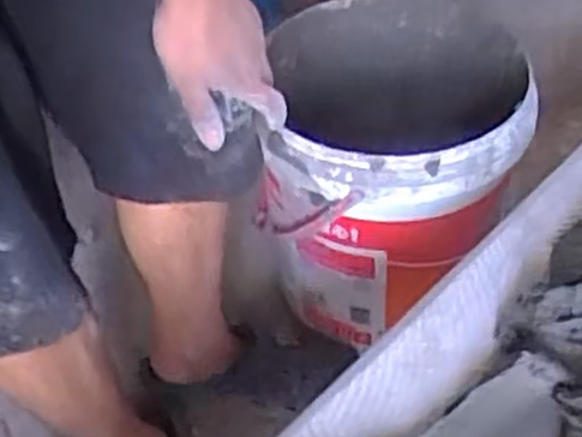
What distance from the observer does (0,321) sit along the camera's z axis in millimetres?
663

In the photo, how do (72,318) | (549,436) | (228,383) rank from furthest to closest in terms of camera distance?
(228,383)
(72,318)
(549,436)

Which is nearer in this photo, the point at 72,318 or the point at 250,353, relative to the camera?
the point at 72,318

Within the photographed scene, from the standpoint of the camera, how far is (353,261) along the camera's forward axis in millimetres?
1019

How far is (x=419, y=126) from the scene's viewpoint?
1.24m

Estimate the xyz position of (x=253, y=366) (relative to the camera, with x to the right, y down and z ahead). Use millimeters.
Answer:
(-44, 177, 1091)

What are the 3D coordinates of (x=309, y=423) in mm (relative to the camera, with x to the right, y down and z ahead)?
(13, 150, 666)

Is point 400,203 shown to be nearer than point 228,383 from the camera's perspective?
Yes

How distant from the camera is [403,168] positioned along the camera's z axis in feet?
2.96

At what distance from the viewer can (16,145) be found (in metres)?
0.67

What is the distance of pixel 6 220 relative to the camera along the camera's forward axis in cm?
63.6

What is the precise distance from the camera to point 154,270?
914mm

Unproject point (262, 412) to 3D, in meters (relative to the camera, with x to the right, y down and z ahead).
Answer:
(-0.034, 0.228, 1.071)

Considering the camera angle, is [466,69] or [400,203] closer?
[400,203]

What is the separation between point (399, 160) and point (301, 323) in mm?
308

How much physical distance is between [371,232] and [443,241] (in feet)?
0.30

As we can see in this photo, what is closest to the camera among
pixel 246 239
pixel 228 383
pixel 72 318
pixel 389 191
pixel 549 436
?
pixel 549 436

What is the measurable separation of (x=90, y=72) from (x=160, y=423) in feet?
1.50

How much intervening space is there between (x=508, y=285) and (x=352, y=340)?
14.92 inches

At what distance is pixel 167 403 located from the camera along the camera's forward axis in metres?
1.07

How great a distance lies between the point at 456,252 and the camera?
3.355ft

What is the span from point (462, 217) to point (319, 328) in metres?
0.23

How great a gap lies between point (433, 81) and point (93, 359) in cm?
59.0
